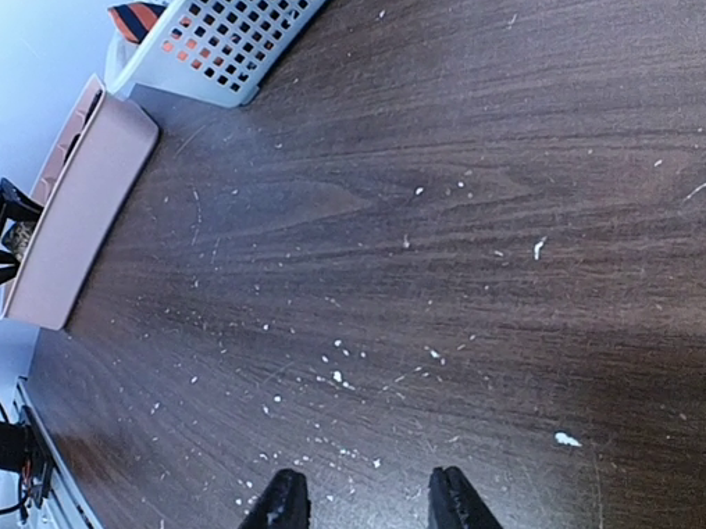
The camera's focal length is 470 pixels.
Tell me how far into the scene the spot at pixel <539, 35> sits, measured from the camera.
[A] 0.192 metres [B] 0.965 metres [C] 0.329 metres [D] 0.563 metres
A
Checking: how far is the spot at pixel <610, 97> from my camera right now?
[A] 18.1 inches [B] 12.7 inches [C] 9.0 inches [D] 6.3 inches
D
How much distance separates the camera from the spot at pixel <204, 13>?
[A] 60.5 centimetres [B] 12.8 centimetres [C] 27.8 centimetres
C
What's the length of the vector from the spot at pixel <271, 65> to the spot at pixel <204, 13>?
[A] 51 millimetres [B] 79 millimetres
B
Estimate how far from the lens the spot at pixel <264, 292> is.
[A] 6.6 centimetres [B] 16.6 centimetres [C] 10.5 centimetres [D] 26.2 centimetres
D
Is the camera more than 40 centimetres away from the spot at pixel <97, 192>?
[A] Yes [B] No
A
